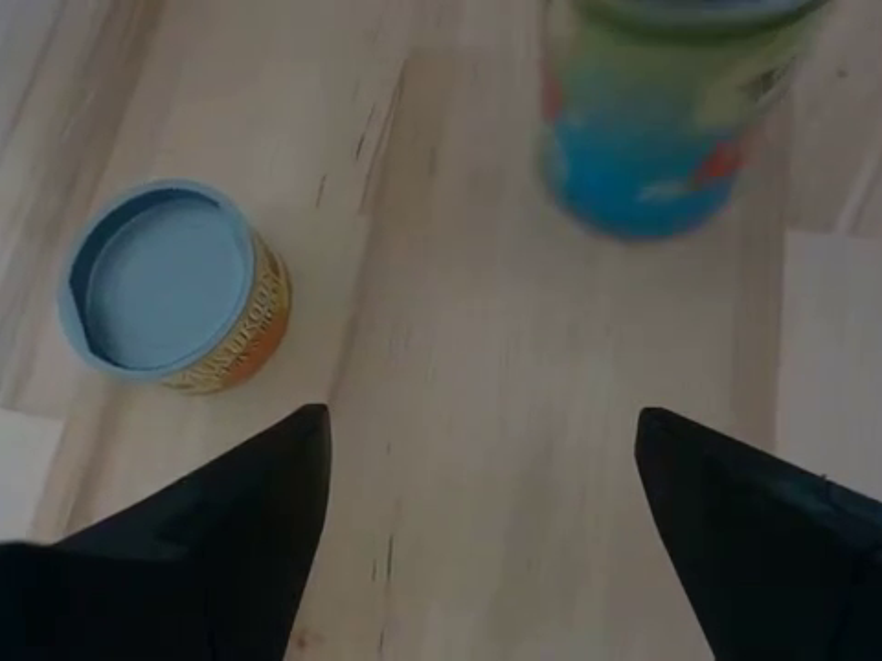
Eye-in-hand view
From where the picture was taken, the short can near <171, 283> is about 0.185 m away.
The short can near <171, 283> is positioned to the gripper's left.
